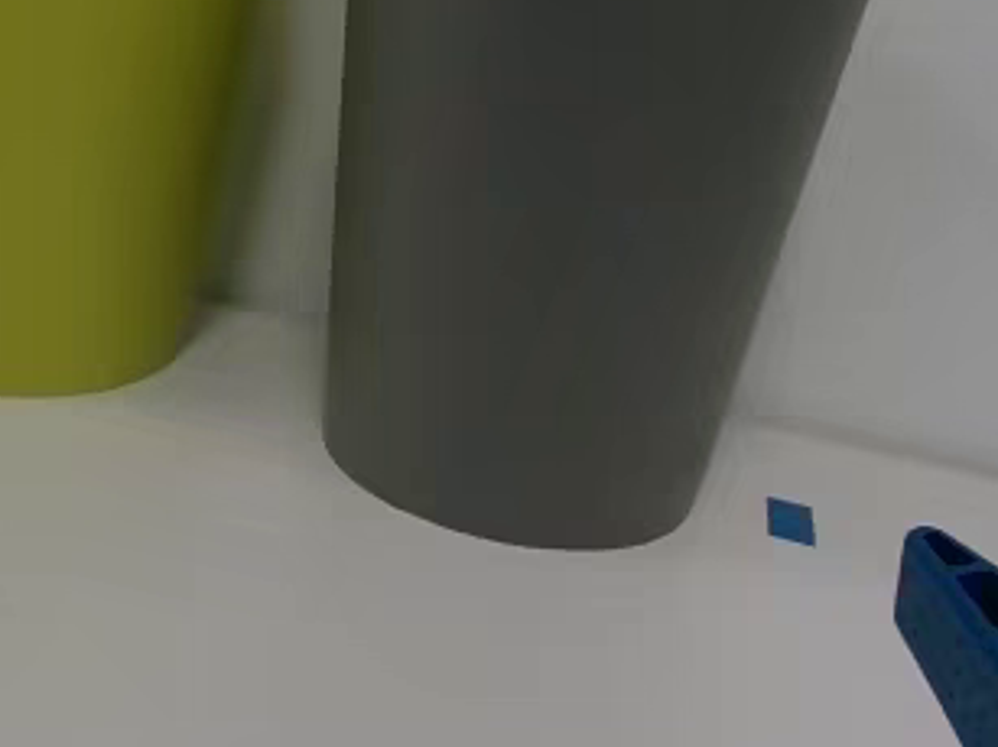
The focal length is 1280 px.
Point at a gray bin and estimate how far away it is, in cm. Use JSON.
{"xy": [564, 202], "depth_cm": 42.2}
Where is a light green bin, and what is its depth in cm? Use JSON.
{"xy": [21, 89], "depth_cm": 46.7}
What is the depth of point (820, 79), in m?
0.436
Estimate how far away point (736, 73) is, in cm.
40.9
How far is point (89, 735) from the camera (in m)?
0.328
